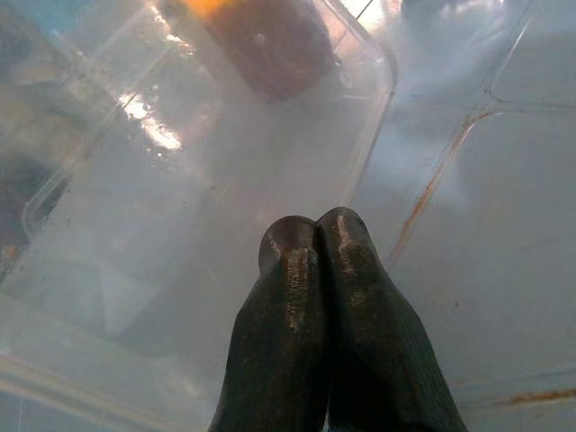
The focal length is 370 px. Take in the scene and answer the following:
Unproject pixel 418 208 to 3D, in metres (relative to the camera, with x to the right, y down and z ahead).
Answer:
(0.044, -0.002, 0.121)

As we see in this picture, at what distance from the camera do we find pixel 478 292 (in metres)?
0.098

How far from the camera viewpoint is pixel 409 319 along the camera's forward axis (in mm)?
61

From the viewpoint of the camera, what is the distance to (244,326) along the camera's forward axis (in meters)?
0.062

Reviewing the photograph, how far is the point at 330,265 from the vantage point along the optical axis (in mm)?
74

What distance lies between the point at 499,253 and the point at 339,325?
63 mm

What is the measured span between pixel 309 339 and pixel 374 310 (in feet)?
0.040

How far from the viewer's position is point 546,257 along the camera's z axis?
0.093 metres

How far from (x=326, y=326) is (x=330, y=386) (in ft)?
0.045

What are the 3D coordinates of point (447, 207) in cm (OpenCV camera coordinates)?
(5.1, -0.2, 11.4)

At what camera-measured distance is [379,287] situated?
0.064 metres

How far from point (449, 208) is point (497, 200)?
0.044ft

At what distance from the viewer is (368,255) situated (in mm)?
72

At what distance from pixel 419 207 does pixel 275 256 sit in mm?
66

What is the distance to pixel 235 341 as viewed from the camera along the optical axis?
0.205ft

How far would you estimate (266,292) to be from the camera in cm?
6.5

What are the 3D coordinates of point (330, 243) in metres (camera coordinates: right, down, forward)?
(0.009, 0.007, 0.079)

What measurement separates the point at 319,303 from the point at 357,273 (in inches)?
0.39
